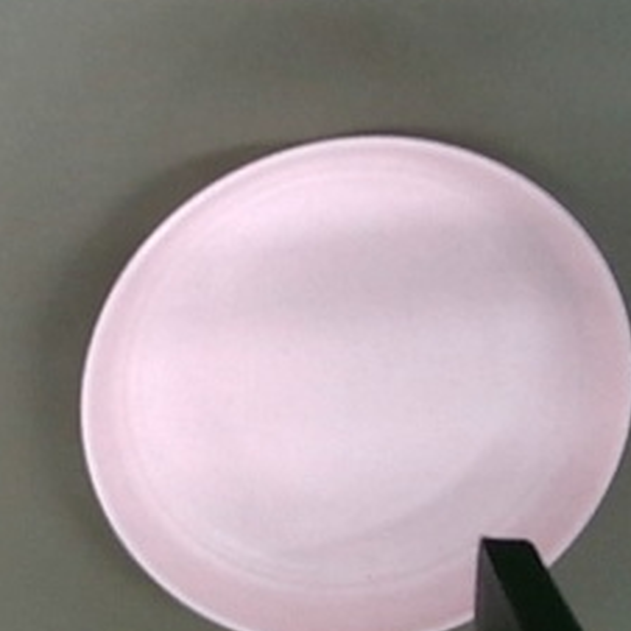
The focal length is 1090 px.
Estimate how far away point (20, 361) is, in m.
0.398
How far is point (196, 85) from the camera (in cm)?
38.4
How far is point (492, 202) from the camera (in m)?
0.395
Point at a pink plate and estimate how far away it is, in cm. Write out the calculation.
Position in the image: (361, 369)
Edge pixels: (129, 550), (583, 230)
Apparent size = sqrt((583 - 129)^2 + (550 - 230)^2) = 555 px
True size ≈ 20.2 cm
Distance = focal length * true size / apparent size = 1090 * 20.2 / 555 = 39.7 cm
